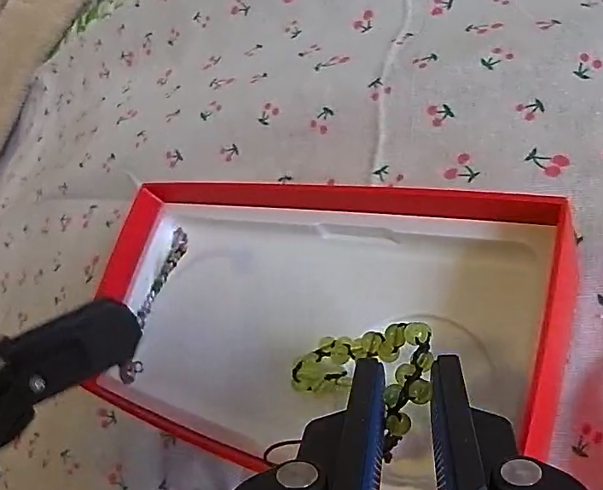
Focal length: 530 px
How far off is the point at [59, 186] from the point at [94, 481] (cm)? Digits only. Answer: 21.2
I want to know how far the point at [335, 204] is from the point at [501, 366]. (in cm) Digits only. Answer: 7.6
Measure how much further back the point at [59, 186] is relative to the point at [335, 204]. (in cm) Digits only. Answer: 18.1
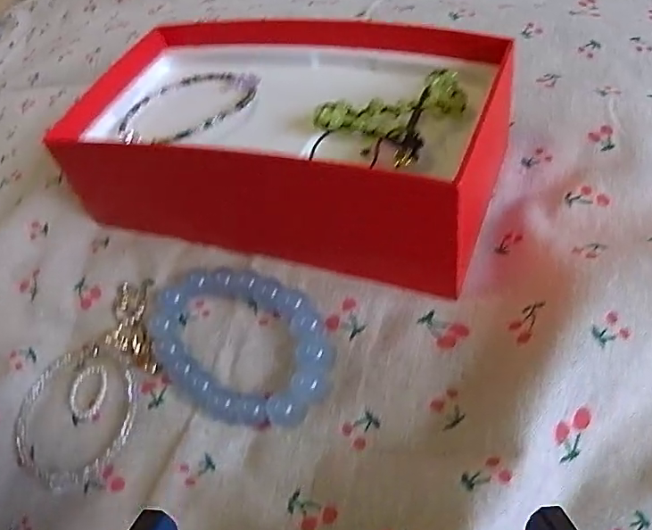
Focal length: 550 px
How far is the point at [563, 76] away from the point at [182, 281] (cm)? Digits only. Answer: 20.9
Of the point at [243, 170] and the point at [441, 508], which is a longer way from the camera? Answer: point at [243, 170]
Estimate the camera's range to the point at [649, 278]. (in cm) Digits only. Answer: 16.3
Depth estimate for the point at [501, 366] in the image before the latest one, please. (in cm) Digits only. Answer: 13.5
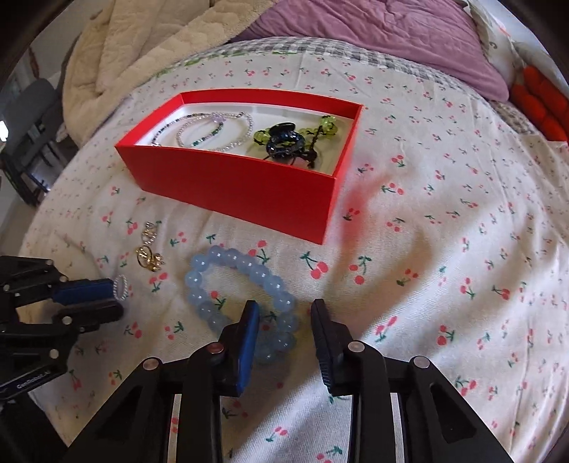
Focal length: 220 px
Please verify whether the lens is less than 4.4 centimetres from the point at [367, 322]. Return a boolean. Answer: False
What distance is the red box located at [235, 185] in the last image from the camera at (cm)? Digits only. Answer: 11.8
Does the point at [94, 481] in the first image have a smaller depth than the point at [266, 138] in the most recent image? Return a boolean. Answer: False
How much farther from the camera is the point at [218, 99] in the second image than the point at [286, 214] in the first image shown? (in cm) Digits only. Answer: 4.4
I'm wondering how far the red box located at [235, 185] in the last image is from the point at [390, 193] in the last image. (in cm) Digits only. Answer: 11.2
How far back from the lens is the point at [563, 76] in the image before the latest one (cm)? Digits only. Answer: 25.3
